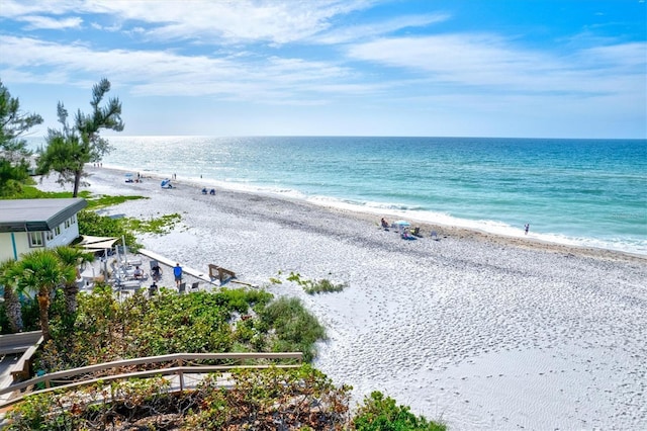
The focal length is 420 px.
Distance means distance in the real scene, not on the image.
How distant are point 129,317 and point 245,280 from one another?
6676 mm

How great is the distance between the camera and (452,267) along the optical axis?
21969mm

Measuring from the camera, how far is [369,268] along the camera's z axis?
21.3 metres

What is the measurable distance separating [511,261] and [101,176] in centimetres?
6478

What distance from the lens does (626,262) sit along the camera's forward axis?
80.7 feet

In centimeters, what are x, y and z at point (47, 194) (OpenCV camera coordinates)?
(-2362, -177, 3553)

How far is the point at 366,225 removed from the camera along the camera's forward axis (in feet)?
109

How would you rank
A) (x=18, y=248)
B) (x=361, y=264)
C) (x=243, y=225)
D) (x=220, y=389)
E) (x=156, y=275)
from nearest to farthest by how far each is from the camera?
(x=220, y=389) < (x=18, y=248) < (x=156, y=275) < (x=361, y=264) < (x=243, y=225)

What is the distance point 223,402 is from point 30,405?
3.32m

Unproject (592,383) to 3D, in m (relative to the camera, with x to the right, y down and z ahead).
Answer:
(7.62, 4.76, 11.76)

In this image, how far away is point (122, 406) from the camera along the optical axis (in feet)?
27.2

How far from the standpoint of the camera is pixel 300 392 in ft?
28.6

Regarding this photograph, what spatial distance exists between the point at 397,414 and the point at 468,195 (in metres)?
43.7

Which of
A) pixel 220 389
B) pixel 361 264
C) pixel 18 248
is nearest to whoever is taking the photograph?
pixel 220 389

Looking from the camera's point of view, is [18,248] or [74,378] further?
[18,248]

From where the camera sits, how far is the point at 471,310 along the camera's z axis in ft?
53.6

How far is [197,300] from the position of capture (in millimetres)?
14719

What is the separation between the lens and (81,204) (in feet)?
57.0

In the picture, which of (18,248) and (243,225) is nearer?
(18,248)

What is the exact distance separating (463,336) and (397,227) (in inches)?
726

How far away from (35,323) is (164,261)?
27.5 feet

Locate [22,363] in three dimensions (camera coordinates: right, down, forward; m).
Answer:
(-6.61, 3.26, 9.14)

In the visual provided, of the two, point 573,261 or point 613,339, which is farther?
point 573,261
